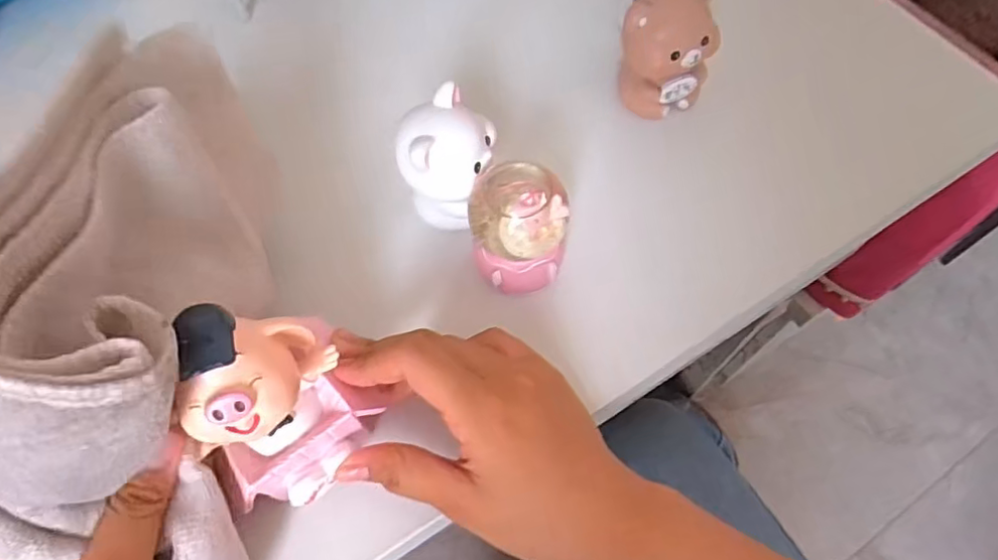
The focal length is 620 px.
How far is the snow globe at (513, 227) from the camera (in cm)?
28.5
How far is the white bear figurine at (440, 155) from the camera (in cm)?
29.4
